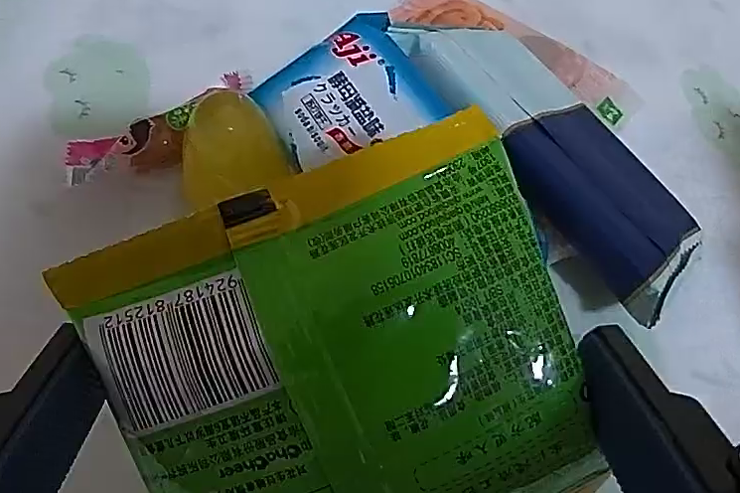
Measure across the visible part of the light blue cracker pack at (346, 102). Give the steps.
Real size ≈ 4.5 cm
Edges: (285, 143), (411, 60)
Apparent size = √((411 − 285)² + (143 − 60)²) = 151 px
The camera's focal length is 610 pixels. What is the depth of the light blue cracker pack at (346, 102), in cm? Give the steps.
Depth = focal length × real size ÷ apparent size = 610 × 4.5 ÷ 151 = 18.2 cm
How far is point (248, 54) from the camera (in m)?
0.246
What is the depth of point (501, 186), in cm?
10.9
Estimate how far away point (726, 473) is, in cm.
6.2
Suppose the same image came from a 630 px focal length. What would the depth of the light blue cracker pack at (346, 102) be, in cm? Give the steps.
Depth = focal length × real size ÷ apparent size = 630 × 4.5 ÷ 151 = 18.8 cm
